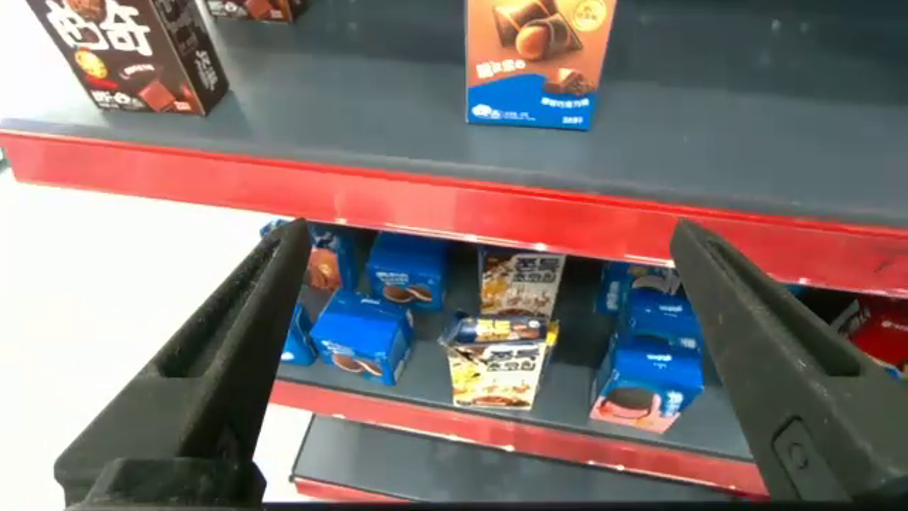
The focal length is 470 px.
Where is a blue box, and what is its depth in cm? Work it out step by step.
Pixel: (539, 64)
Edge pixels: (466, 65), (602, 65)
Span in pixels = 602 − 466 = 136 px
Actual span ≈ 8.5 cm
Distance from the camera = focal length × actual span / span in pixels = 470 × 8.5 / 136 = 29.4 cm
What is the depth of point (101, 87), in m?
0.336
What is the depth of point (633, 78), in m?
0.371
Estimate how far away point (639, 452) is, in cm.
60.3
